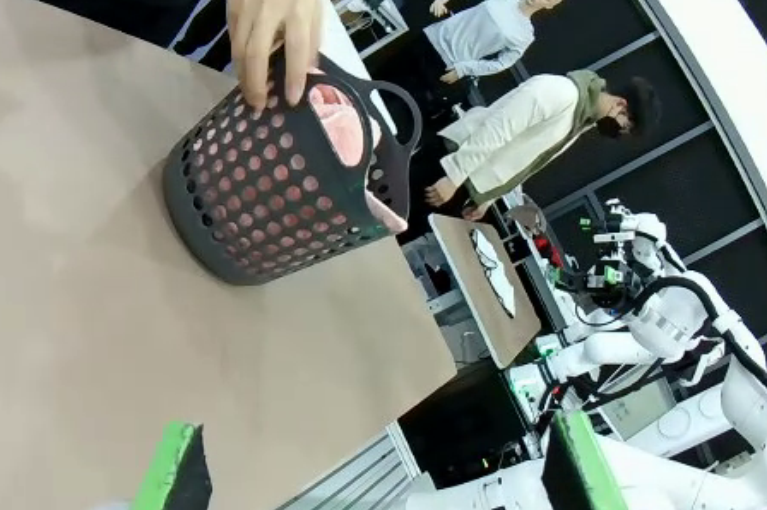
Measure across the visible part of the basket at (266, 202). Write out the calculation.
Physical size ≈ 17.1 cm
Opposite edges: (269, 98), (331, 258)
Size in the image = sqrt((331 - 269)^2 + (258 - 98)^2) = 172 px
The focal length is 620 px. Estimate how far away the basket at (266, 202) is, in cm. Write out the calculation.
Distance from the camera = focal length * physical size / size in the image = 620 * 17.1 / 172 = 61.6 cm
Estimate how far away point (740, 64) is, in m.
4.058
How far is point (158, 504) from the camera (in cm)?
10.5
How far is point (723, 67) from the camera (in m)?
4.114
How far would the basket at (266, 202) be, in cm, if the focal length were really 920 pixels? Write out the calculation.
Distance from the camera = focal length * physical size / size in the image = 920 * 17.1 / 172 = 91.5 cm
